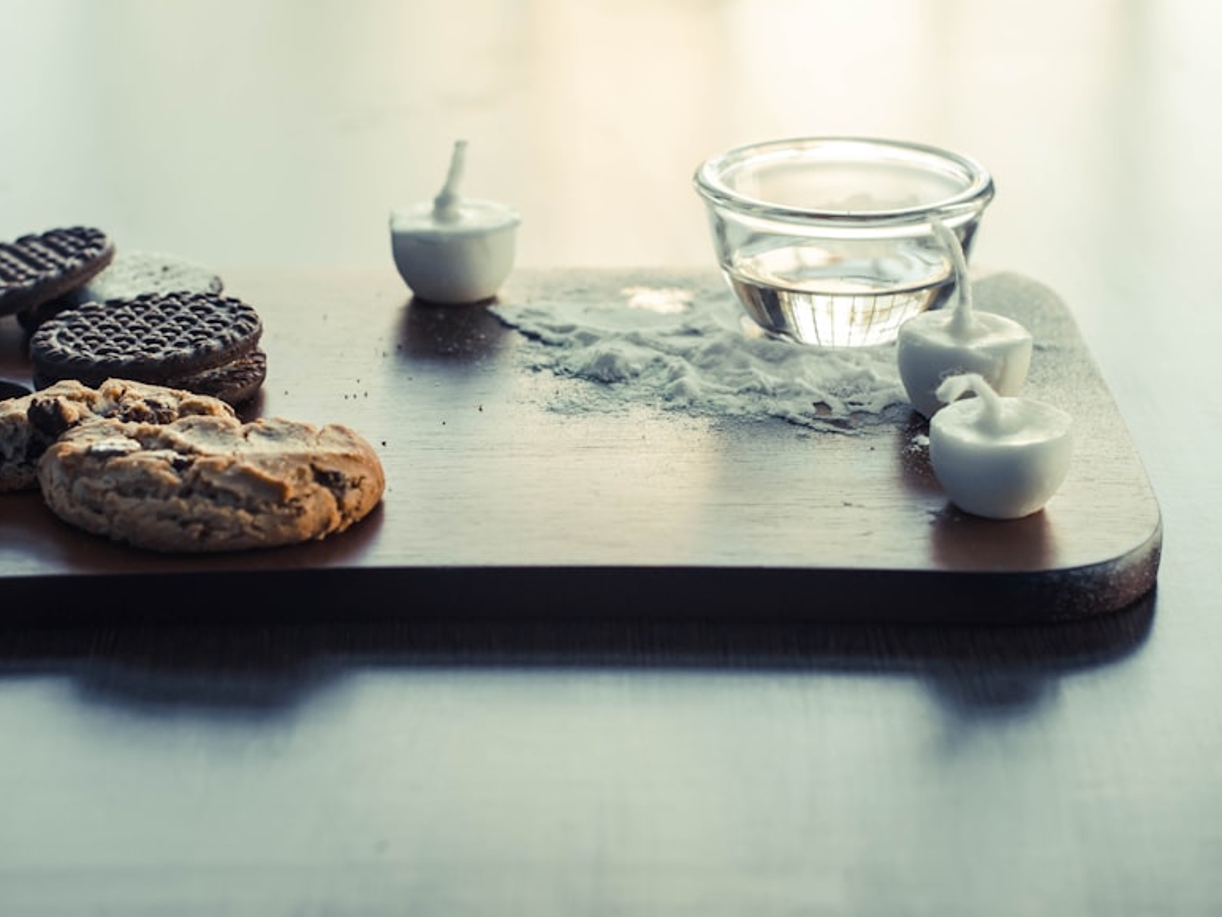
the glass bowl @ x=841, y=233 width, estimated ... 6 cm.
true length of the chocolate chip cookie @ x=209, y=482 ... 7 cm.
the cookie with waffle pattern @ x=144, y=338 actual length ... 6 cm.
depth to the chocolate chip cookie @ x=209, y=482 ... 61 cm.
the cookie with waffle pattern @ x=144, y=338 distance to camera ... 69 cm.
